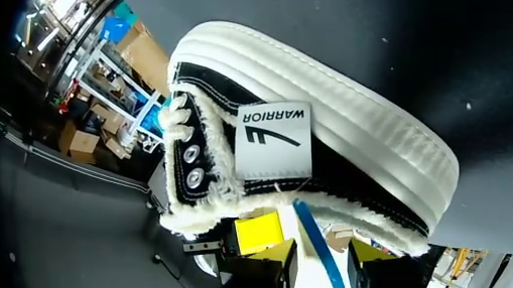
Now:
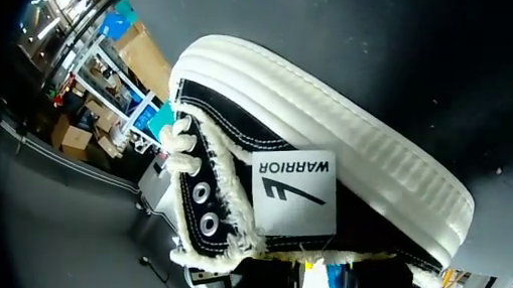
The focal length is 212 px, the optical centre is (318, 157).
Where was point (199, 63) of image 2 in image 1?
[192, 47]
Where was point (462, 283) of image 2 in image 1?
[472, 271]
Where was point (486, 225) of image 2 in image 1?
[479, 187]
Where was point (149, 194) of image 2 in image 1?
[159, 192]
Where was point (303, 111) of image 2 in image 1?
[282, 75]
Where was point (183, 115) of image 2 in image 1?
[180, 93]
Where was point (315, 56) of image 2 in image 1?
[289, 26]
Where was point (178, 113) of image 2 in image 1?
[175, 93]
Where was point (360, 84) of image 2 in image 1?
[329, 44]
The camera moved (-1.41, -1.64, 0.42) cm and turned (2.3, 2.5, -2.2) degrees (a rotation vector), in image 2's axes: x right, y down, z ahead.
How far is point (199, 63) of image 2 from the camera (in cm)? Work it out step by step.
Same point in image 1: (192, 47)
Lens distortion: too large to triangulate
Depth: about 11.1 cm
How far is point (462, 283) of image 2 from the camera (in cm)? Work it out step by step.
Same point in image 1: (472, 271)
Lens distortion: too large to triangulate
Depth: about 204.7 cm
